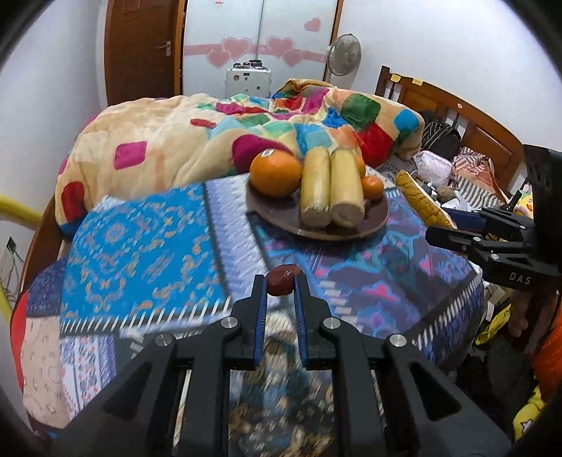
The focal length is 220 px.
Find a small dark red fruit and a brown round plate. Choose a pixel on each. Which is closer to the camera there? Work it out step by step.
Small dark red fruit: at (284, 280), depth ≈ 12.4 cm
Brown round plate: at (351, 230), depth ≈ 23.3 cm
Depths: 12.4 < 23.3
Answer: small dark red fruit
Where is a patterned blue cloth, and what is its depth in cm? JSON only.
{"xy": [147, 239], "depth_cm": 21.8}
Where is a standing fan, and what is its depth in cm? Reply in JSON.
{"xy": [344, 55], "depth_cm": 131.3}
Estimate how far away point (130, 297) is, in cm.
16.1
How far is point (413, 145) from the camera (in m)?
0.694
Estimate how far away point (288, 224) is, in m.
0.239
